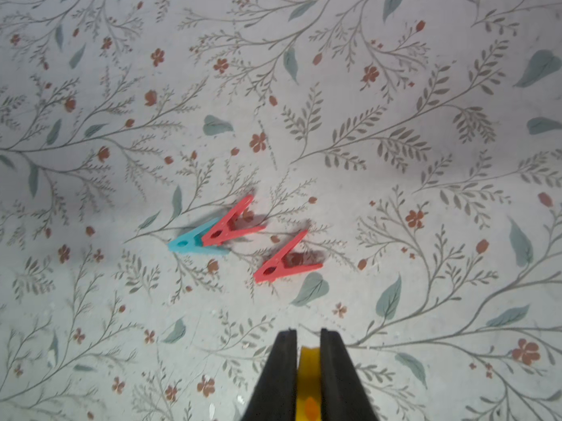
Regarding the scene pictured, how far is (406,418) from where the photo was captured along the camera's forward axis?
0.194 m

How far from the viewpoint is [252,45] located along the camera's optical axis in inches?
9.68

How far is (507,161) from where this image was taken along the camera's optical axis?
17.6 centimetres

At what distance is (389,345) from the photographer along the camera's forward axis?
0.199m

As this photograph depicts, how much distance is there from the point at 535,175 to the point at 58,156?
0.444 meters

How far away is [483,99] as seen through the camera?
0.595ft

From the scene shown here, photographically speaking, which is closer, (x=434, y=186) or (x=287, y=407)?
(x=287, y=407)

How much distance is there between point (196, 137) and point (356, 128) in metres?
0.149

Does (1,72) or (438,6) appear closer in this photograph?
(438,6)

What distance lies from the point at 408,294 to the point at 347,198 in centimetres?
8.1

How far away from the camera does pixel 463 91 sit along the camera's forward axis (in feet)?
0.610

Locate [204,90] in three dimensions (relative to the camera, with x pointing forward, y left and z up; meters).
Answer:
(0.261, 0.072, 0.107)

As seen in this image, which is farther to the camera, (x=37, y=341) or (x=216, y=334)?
(x=37, y=341)

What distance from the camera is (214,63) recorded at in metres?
0.258

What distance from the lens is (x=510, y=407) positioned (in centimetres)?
17.2

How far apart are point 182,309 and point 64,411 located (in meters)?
0.164

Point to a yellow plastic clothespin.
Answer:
[309,392]

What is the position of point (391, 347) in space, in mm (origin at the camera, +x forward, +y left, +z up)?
(198, -83, -94)
